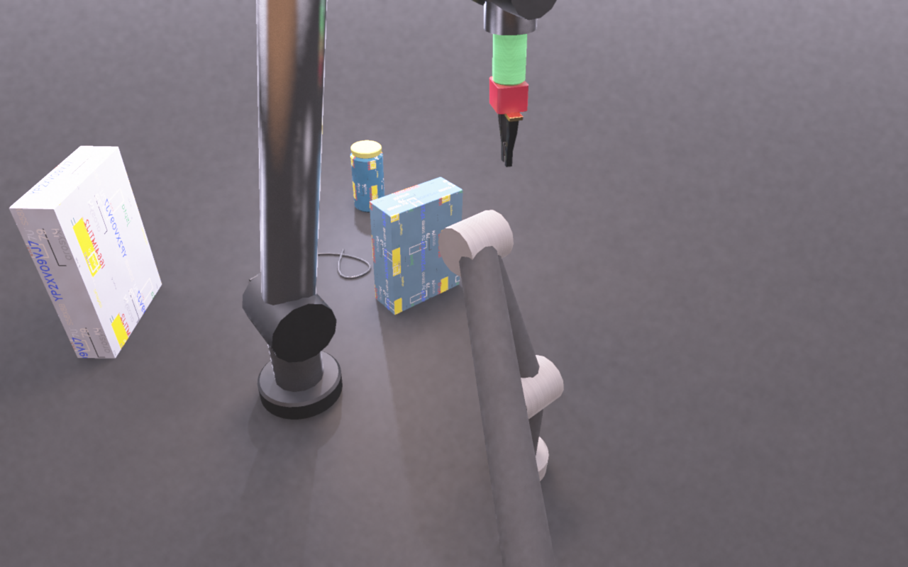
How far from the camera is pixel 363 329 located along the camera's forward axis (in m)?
1.088

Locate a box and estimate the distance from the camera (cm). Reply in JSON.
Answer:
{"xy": [90, 249], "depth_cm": 93.8}

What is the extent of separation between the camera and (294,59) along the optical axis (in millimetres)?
664

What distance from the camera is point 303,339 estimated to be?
2.778 feet

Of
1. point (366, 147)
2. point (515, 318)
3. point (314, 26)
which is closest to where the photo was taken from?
point (314, 26)

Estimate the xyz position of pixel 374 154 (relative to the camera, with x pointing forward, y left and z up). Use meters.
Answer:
(1.341, 0.172, 0.280)

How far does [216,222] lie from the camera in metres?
1.370

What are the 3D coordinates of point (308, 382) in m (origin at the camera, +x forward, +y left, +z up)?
(0.917, 0.216, -0.147)

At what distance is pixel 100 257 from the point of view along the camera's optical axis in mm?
965

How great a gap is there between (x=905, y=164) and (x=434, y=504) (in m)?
1.682

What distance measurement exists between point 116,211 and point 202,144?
2.462 feet

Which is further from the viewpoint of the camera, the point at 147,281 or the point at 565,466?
the point at 147,281

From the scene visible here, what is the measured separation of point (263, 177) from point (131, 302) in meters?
0.487

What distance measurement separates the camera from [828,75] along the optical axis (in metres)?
2.340

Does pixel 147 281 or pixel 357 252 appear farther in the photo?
pixel 357 252

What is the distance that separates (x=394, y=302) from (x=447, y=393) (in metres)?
0.216

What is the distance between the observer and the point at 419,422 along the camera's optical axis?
922 mm

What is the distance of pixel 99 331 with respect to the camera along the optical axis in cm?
97.9
